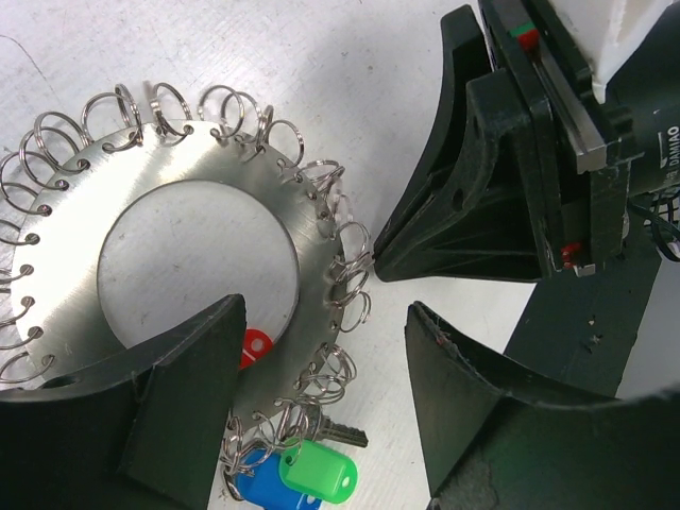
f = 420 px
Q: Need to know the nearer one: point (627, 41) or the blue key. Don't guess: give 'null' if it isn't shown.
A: Point (627, 41).
